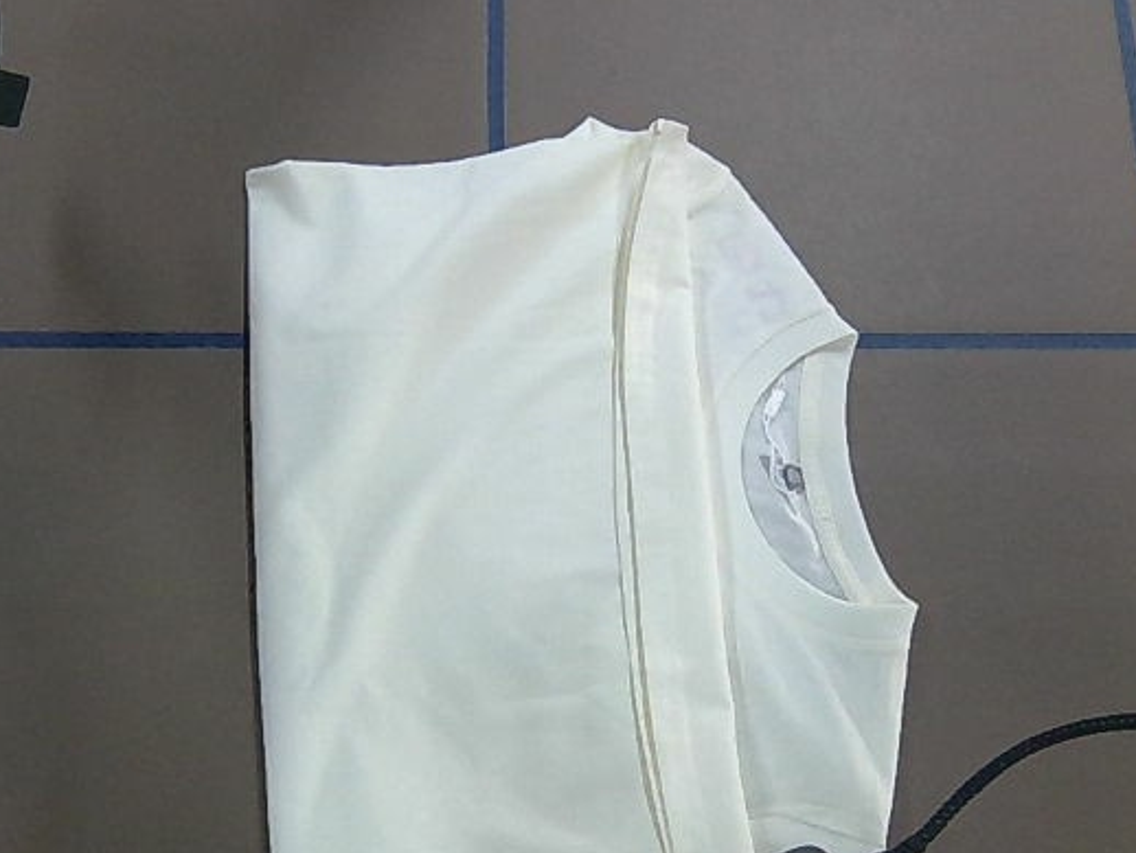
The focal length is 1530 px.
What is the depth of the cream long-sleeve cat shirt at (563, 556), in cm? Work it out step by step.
Edge pixels: (257, 592), (869, 519)
Real span ≈ 34.0 cm
Apparent span = √((869 - 257)² + (592 - 519)²) = 616 px
Depth = focal length · real span / apparent span = 1530 · 34.0 / 616 = 84.4 cm
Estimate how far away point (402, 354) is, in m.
0.869
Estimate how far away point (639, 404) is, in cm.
87.1
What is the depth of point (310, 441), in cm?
86.4
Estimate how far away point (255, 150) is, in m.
0.940
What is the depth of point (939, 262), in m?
0.926
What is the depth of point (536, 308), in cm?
89.5
